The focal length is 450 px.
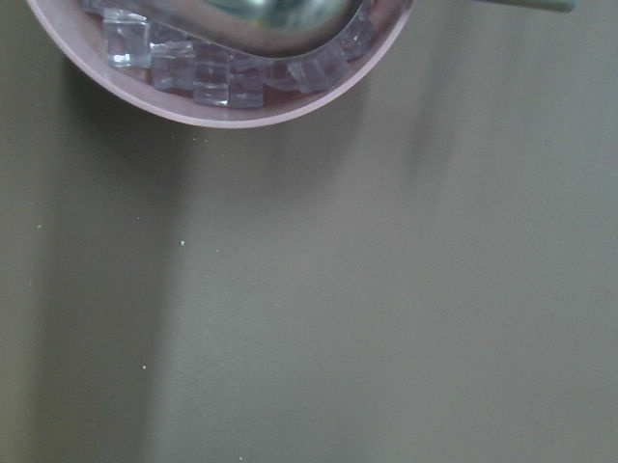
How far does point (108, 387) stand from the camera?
335 millimetres

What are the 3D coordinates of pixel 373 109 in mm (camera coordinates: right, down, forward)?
(45, -87, 321)

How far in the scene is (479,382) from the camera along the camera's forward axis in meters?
0.36

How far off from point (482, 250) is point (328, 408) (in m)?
0.17

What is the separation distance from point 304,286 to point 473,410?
175mm

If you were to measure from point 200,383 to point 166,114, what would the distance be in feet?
0.70

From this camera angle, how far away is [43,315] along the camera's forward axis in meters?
0.32

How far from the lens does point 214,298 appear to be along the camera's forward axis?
331 millimetres

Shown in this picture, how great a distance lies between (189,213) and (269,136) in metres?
0.08

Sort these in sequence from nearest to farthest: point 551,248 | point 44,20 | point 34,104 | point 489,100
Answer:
point 44,20, point 34,104, point 489,100, point 551,248

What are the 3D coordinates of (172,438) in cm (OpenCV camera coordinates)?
(-10.7, 16.1, 34.5)

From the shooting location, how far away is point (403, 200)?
33.2 cm

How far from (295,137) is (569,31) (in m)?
0.21

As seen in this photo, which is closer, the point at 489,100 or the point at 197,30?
the point at 197,30

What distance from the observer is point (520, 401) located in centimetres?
36.6

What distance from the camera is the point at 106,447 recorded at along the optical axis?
341mm

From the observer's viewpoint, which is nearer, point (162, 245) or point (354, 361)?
point (162, 245)

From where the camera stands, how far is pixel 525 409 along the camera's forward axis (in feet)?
1.21

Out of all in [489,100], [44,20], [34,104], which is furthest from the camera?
[489,100]

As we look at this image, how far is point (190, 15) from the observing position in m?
0.22

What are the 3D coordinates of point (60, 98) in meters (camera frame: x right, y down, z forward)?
(-0.169, -0.089, 0.301)

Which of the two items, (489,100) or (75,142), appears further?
(489,100)

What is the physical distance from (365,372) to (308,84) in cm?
22.2
